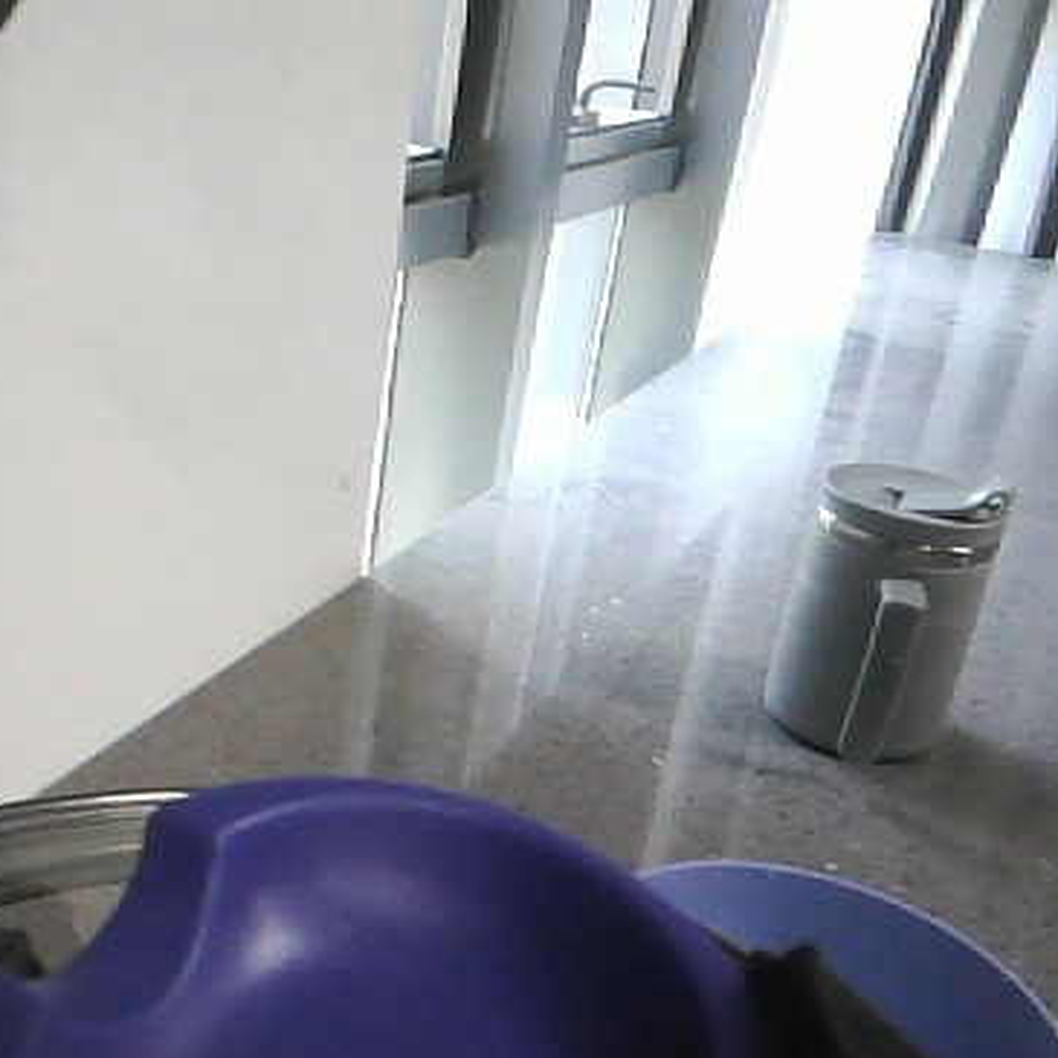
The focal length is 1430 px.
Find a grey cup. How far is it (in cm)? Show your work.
Location: (902, 537)
Opposite edges: (839, 756), (925, 470)
Size in the image = sqrt((925 - 839)^2 + (756 - 470)^2) = 299 px
True size: about 14.3 cm
Depth = focal length * true size / size in the image = 1430 * 14.3 / 299 = 68.4 cm
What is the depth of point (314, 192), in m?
0.615
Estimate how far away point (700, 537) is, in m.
0.905
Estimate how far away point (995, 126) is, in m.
2.155
